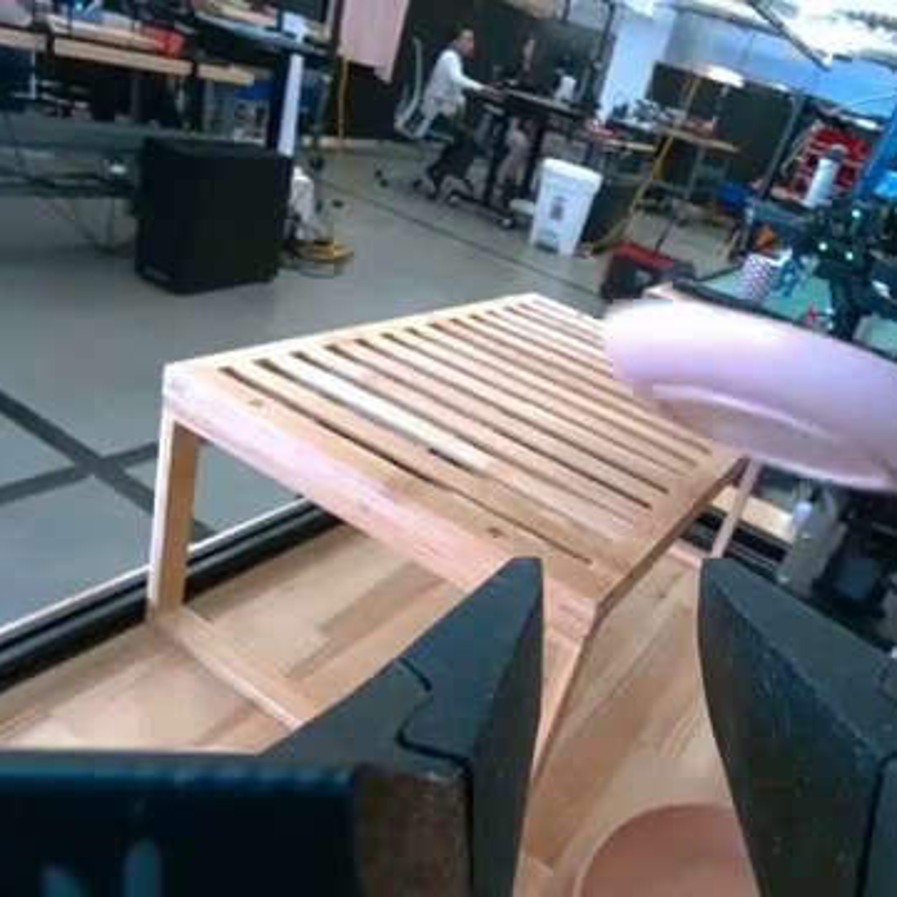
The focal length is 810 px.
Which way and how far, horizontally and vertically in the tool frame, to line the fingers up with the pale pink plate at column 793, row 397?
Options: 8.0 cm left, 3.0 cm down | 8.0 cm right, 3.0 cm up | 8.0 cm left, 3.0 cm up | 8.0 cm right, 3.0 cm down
8.0 cm right, 3.0 cm down
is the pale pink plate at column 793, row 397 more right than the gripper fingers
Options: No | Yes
Yes
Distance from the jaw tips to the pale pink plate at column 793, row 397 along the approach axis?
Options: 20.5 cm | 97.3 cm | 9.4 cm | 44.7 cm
20.5 cm
